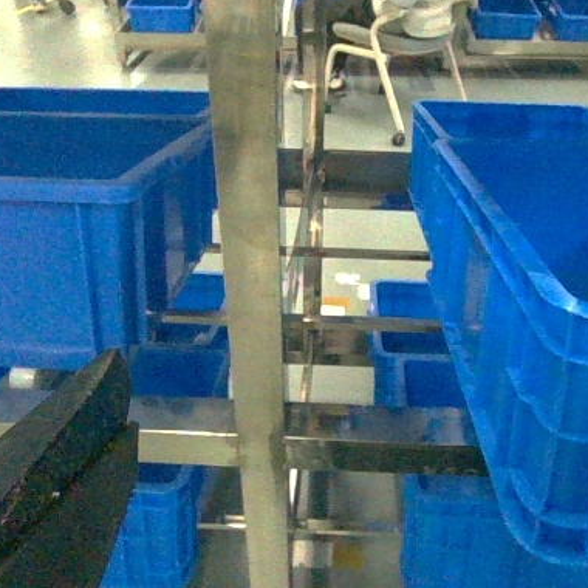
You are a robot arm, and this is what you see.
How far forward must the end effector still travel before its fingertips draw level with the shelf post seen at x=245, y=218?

0.263 m

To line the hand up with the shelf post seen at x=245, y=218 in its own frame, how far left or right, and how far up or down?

left 0.063 m and down 0.121 m

